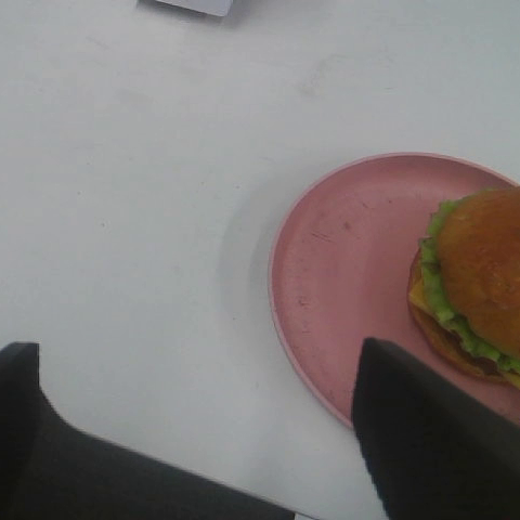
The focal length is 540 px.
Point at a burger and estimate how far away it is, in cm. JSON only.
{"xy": [476, 289], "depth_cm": 27.5}
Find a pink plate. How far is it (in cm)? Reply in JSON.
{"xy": [346, 243], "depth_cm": 37.2}
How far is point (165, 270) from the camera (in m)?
0.369
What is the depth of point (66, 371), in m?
0.339
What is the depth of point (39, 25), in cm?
47.3
